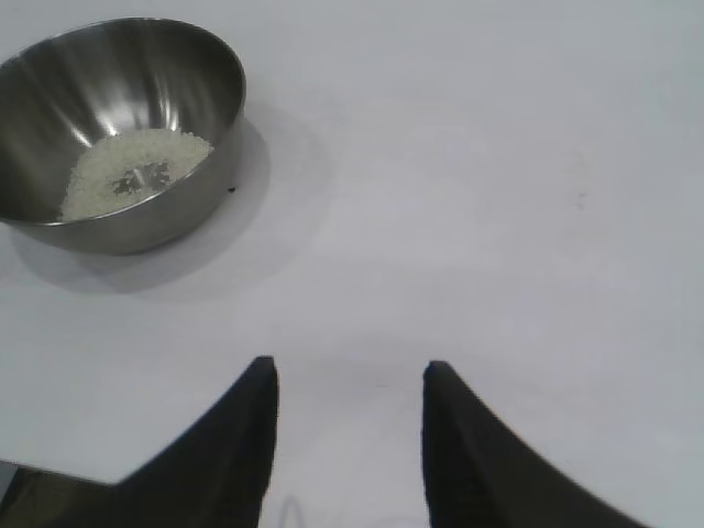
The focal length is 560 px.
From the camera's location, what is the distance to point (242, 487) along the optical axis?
0.279ft

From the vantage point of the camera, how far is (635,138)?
0.364m

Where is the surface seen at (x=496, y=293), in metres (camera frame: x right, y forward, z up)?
(0.076, 0.306, -0.022)

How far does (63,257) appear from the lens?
34.1 centimetres

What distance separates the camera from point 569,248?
320 mm

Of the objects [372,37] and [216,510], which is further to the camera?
[372,37]

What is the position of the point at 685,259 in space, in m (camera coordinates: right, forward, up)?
(0.180, 0.310, -0.004)

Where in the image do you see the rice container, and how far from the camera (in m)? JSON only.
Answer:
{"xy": [166, 210], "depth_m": 0.300}

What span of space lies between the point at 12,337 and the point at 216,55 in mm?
199

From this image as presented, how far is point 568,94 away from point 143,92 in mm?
288

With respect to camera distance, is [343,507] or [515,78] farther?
[515,78]

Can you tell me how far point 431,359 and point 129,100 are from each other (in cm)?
26.4

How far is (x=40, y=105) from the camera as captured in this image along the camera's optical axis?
0.356 meters

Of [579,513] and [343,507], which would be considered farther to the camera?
[343,507]

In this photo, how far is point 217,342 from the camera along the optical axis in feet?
0.988

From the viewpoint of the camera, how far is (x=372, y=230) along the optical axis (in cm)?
33.7

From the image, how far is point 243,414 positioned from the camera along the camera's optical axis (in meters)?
0.093

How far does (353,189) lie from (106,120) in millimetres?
174
